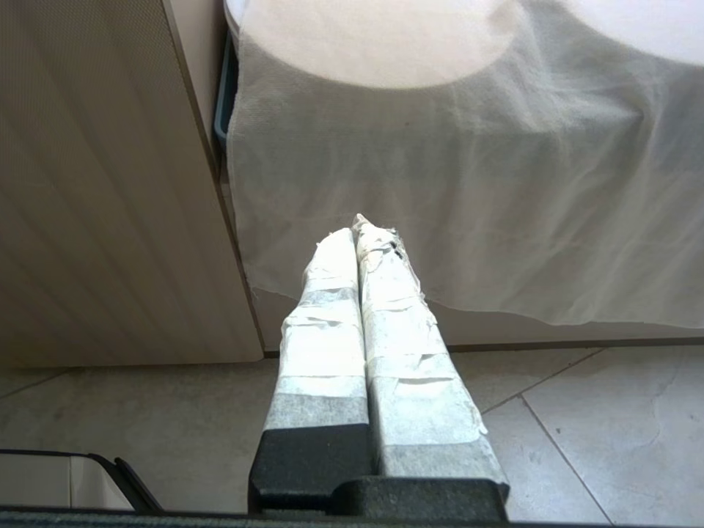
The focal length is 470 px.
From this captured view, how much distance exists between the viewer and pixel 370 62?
344mm

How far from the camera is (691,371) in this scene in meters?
0.746

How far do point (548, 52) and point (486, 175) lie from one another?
111mm

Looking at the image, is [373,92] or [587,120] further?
[587,120]

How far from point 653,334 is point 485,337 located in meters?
0.246

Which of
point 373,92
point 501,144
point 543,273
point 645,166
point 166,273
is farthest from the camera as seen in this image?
point 543,273

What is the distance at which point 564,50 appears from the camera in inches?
15.12

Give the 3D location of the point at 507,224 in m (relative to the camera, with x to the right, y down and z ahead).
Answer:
(0.139, -0.035, 0.437)

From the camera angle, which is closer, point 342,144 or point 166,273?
point 342,144

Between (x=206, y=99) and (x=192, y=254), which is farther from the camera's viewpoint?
(x=192, y=254)

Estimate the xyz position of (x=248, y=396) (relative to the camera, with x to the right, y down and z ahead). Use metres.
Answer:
(-0.157, 0.199, 0.695)

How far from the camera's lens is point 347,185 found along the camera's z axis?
384 millimetres

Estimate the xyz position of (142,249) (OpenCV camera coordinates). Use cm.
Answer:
(-19.6, -1.3, 42.3)

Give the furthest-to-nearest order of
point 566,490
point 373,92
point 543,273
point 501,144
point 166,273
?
point 566,490
point 543,273
point 166,273
point 501,144
point 373,92

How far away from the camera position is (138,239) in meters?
0.409

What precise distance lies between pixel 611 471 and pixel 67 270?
727 mm

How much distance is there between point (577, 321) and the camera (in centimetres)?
58.6

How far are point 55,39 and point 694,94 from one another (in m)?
0.436

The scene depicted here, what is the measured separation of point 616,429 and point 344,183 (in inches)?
22.81

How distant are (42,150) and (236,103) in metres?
0.141

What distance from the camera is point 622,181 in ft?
1.322

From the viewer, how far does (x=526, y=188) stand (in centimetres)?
39.8

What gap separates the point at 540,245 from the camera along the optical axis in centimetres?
46.5
